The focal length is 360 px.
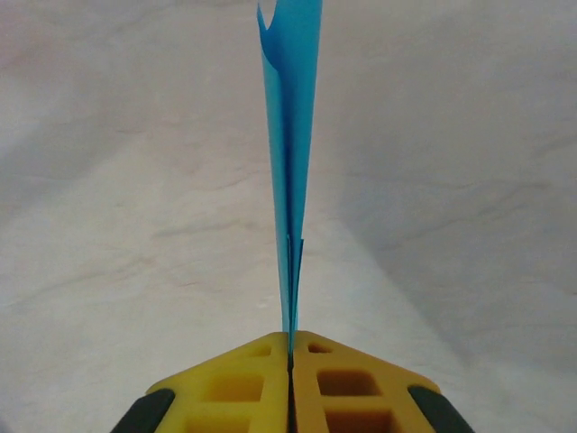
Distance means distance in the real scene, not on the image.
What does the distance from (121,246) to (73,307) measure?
0.185 feet

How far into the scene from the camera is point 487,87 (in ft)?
0.648

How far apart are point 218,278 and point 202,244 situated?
0.026m

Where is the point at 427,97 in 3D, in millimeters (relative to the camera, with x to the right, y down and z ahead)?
(84, -71, 207)

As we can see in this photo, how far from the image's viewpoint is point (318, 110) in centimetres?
22.8

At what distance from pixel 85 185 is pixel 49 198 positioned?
38 mm

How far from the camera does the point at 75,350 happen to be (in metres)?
0.245

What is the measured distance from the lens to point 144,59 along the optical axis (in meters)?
0.292

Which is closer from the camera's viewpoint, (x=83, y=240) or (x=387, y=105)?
(x=387, y=105)

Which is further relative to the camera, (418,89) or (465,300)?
(418,89)

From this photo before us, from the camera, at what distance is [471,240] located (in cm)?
18.2

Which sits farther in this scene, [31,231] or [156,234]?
[31,231]

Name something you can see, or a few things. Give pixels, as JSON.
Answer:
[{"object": "sheet", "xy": [290, 162]}]

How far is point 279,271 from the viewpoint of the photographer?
0.670 ft

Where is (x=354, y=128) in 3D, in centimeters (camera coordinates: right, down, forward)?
(4.3, -5.5, 21.7)

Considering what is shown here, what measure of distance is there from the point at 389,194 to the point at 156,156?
0.557 feet

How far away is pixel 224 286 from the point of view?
220 millimetres

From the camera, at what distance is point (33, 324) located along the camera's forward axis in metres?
0.262
